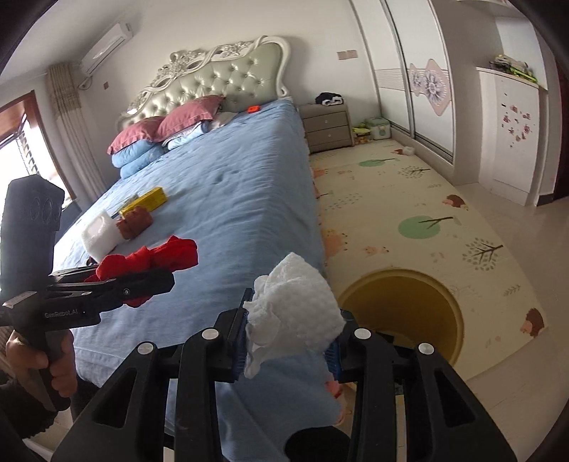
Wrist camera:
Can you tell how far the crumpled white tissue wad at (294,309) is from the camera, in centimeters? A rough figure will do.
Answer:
8 centimeters
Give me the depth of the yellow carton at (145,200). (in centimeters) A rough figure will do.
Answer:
43 centimeters
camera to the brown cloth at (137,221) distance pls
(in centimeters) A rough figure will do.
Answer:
35 centimeters
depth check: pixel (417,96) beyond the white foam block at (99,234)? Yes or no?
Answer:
yes
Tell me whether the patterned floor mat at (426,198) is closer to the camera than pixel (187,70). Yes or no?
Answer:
yes
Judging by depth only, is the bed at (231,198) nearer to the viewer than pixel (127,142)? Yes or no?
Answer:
yes
